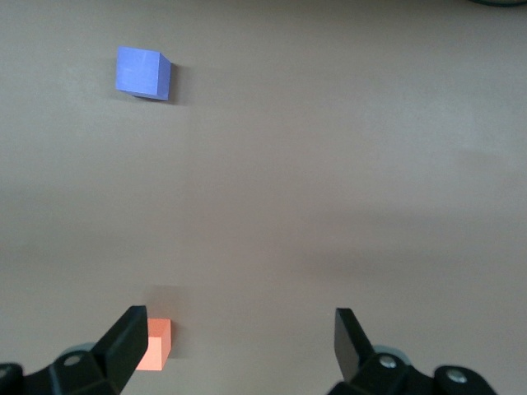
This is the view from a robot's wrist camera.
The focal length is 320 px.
Question: Which edge of the image, left or right, is the orange block at [160, 339] closer to than the gripper is?
Answer: left

Question: Should the camera pan right to bring the blue block at [143, 69] to the centre of the shot?
Answer: no

Question: Which sideways direction, left or right, would bring the gripper nearer to the orange block at [160, 339] as the camera sees it?
Answer: left

